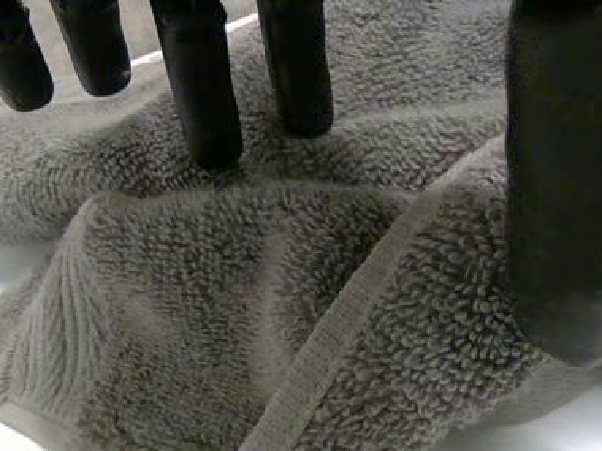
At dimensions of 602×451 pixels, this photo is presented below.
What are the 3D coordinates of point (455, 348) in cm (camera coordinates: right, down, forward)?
(2.9, 2.4, 11.7)

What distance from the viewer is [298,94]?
0.161m

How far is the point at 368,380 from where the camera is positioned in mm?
119

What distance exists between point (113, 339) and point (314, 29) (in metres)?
0.093

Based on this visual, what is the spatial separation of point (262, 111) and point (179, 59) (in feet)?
0.105

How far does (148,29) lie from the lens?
0.693m

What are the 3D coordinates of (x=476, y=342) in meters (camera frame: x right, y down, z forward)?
(0.033, 0.022, 0.117)

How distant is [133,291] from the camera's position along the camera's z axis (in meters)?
0.164

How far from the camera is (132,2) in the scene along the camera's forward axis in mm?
676

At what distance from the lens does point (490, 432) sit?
0.124 m

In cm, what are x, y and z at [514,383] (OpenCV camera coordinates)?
(4.1, 3.1, 11.8)

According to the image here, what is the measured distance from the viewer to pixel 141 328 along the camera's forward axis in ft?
0.523

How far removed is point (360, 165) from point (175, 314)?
6.1 cm

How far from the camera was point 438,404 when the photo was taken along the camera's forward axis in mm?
118

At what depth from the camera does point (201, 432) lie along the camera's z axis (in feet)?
0.445
